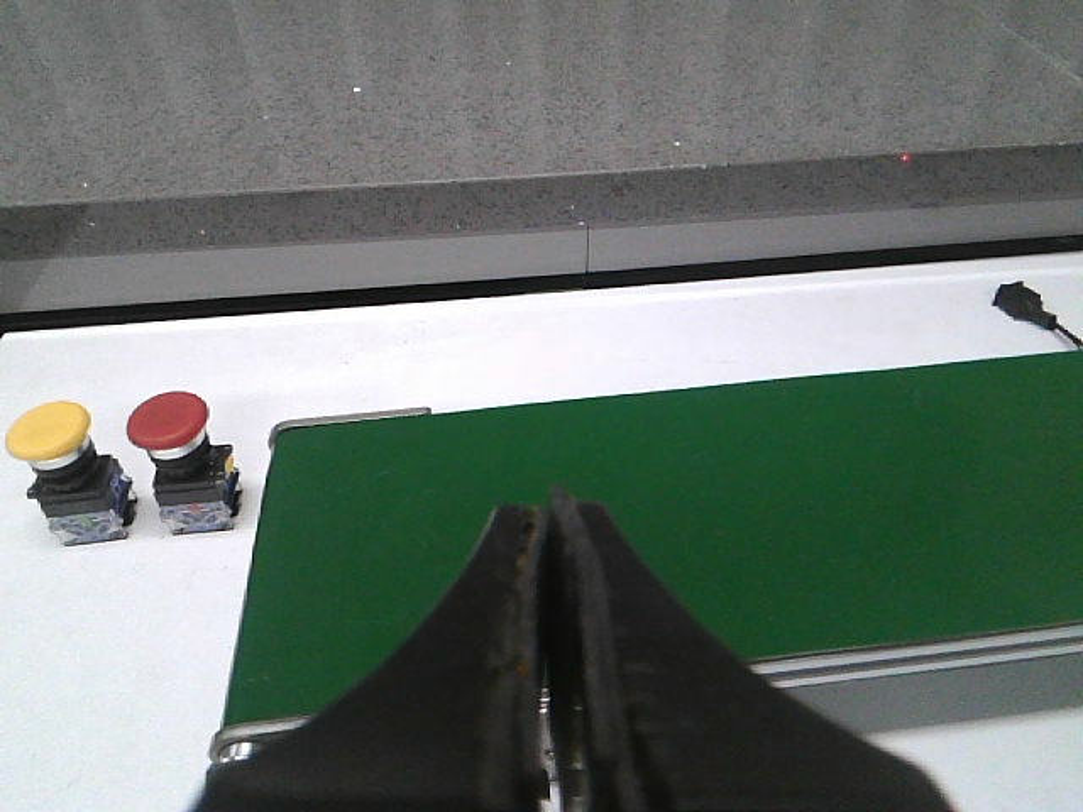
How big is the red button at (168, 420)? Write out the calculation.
Physical span ≈ 3.8 cm
Edges: (127, 426), (207, 416)
Span in pixels = √((207 − 127)² + (426 − 416)²) = 81 px
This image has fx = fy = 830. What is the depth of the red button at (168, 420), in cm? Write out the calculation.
Distance from the camera = focal length × physical span ÷ span in pixels = 830 × 3.8 ÷ 81 = 38.9 cm
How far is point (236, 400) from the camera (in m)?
0.528
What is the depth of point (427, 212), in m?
0.549
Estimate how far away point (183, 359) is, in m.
0.558
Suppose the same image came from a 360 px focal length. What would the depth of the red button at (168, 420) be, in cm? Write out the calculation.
Distance from the camera = focal length × physical span ÷ span in pixels = 360 × 3.8 ÷ 81 = 16.9 cm
